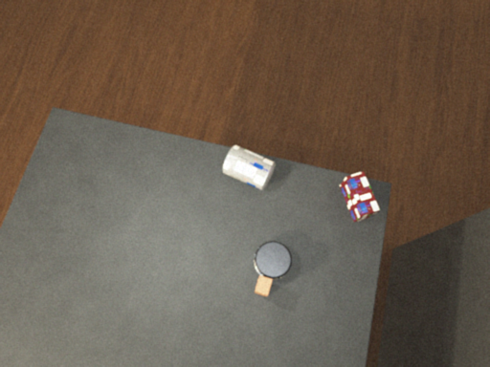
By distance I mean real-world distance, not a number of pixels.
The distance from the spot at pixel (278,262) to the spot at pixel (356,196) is 23 cm.
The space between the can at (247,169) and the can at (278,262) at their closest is 12 cm.
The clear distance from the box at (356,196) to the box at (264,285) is 25 cm.
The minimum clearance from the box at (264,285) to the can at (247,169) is 20 cm.
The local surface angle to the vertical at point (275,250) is 90°.
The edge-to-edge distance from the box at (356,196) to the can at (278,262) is 18 cm.
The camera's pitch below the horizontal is 73°.
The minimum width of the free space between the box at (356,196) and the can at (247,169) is 17 cm.
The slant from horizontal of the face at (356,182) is 0°.
